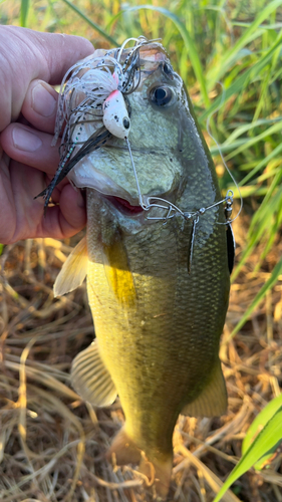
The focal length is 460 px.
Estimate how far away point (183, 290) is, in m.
0.29
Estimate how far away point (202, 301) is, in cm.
30.0
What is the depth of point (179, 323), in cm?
30.2
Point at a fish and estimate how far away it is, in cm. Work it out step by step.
Pixel: (146, 250)
Endpoints: (125, 41), (166, 495)
Size in the image = sqrt((166 - 125)^2 + (495 - 41)^2) = 456 px
Physical size ≈ 28.9 cm
Distance from the camera = focal length * physical size / size in the image = 460 * 28.9 / 456 = 29.2 cm
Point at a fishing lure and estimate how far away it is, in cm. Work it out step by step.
Pixel: (113, 119)
Endpoints: (71, 67), (230, 270)
Size in the image = sqrt((230 - 71)^2 + (270 - 67)^2) = 258 px
Physical size ≈ 14.5 cm
Distance from the camera = focal length * physical size / size in the image = 460 * 14.5 / 258 = 25.9 cm
